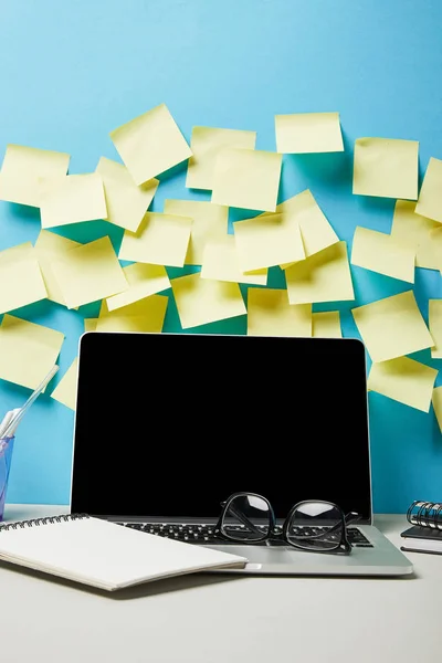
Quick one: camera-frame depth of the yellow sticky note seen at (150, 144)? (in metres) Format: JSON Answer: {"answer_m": 1.34}
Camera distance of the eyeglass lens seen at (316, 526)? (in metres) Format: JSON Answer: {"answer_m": 1.15}
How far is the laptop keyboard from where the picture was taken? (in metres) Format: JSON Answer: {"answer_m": 1.14}
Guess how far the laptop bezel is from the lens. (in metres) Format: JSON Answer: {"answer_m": 1.26}
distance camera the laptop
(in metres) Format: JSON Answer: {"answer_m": 1.24}
